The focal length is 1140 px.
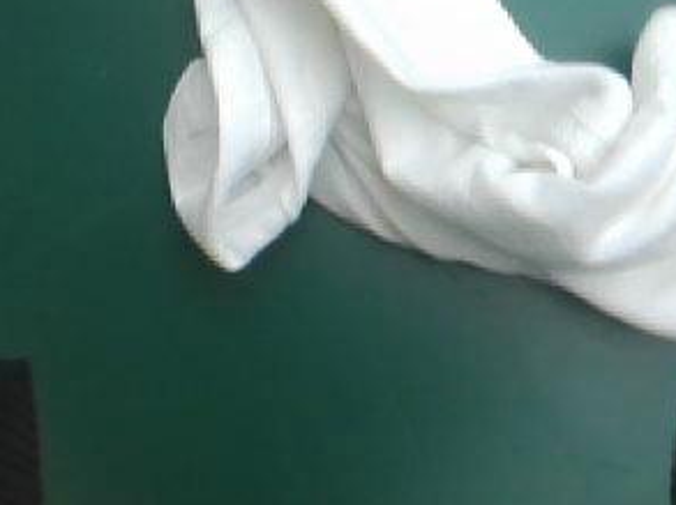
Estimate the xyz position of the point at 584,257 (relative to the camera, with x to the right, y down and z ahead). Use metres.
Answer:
(0.056, 0.001, 0.260)

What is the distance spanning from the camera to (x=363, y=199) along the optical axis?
0.900 ft

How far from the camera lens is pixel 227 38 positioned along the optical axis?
0.271 m

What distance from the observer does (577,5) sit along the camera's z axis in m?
0.279

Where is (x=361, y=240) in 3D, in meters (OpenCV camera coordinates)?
(0.006, -0.003, 0.281)

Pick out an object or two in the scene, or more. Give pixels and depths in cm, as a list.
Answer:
- T-shirt (665,176): 26.0 cm

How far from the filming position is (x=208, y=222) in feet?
0.908

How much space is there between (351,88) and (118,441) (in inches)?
4.04

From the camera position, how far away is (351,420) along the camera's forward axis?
284mm

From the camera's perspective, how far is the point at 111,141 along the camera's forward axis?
0.282 m

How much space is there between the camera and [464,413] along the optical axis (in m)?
0.283

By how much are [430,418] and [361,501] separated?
1.02 inches

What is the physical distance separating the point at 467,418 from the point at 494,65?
0.283 ft

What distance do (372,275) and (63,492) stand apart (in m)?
0.091

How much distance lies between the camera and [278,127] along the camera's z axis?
0.274m
